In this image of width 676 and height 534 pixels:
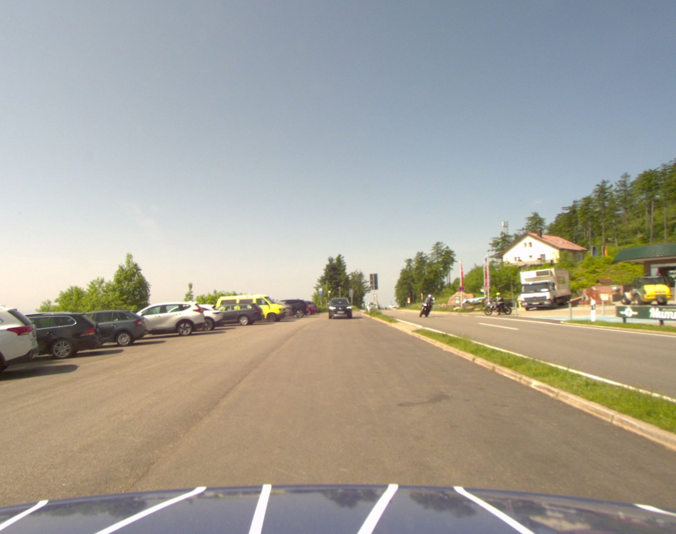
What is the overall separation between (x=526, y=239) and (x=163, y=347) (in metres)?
85.4

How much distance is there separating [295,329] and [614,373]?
43.6ft

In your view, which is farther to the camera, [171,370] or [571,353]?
[571,353]

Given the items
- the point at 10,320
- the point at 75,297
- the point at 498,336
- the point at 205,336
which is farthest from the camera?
the point at 75,297

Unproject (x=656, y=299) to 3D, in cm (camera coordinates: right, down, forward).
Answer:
(2463, 283, 3519)

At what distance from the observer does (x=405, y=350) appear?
11.6 m

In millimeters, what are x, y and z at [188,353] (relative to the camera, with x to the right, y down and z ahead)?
(-4868, 2781, 11154)

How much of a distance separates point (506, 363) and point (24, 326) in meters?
10.7

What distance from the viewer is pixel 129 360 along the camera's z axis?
10.0 m

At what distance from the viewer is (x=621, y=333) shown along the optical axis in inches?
657

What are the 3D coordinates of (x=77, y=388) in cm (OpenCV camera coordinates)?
(-535, 246, 661)

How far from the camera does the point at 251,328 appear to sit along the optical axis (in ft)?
66.5

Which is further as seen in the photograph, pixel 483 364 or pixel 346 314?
pixel 346 314

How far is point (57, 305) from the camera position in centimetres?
2210

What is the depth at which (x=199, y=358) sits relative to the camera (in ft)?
33.3

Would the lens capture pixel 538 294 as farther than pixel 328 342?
Yes

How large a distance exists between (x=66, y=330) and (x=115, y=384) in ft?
15.9

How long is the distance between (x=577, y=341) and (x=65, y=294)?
2487cm

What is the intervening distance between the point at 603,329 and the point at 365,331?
998 cm

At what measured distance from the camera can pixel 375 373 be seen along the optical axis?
8.12 m

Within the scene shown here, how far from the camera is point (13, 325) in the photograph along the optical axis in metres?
7.16

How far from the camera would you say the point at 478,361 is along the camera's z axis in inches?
355

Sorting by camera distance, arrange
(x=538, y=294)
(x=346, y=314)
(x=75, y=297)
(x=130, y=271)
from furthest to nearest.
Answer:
(x=538, y=294) > (x=346, y=314) > (x=130, y=271) > (x=75, y=297)
